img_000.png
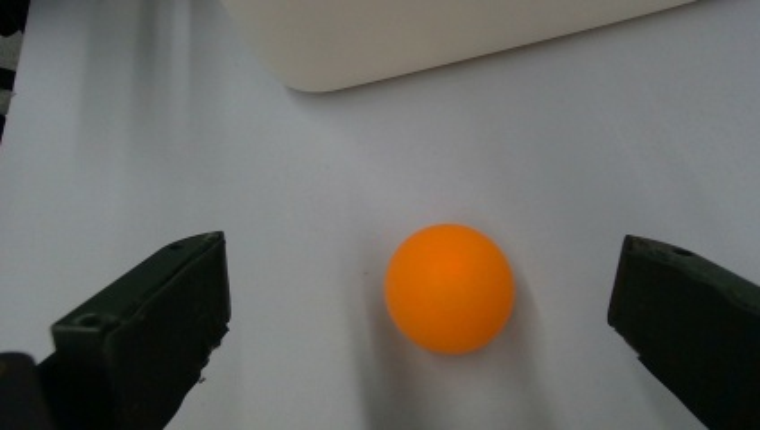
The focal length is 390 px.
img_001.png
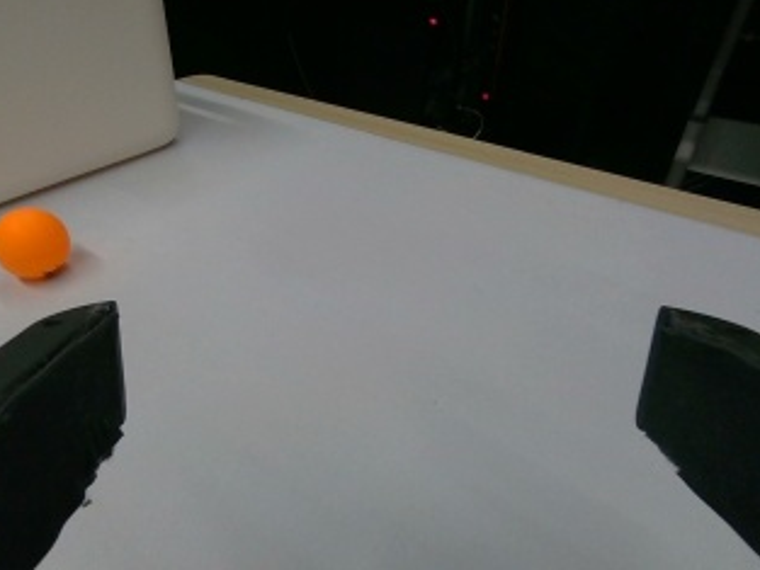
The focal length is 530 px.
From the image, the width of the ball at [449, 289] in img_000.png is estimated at 0.038 m.
